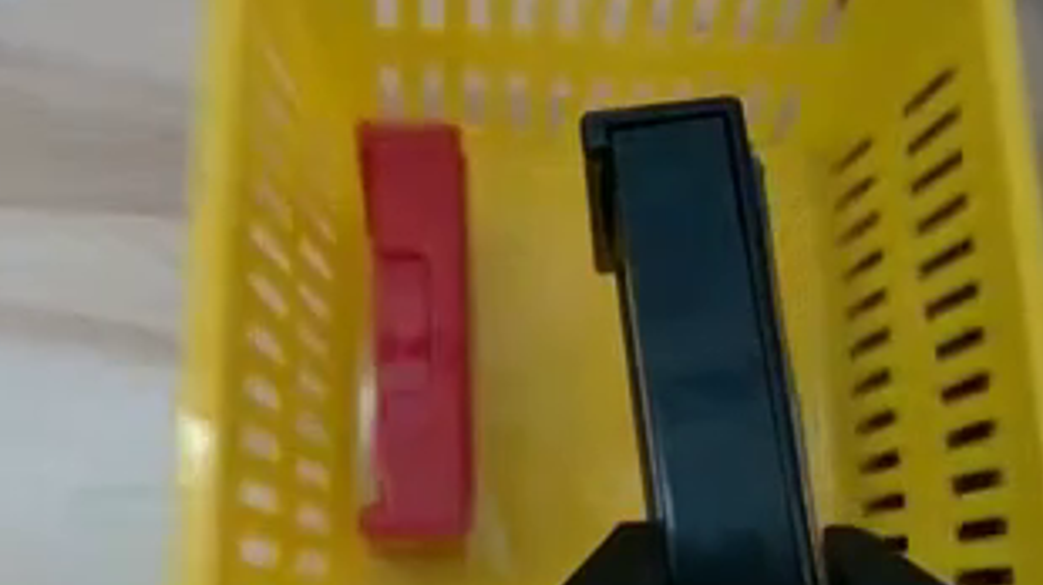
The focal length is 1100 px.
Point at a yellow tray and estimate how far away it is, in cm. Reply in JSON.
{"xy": [307, 176], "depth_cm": 16.7}
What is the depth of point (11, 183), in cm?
19.0
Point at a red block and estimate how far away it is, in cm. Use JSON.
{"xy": [415, 327], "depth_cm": 15.5}
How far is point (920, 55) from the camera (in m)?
0.180
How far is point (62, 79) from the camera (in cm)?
19.6
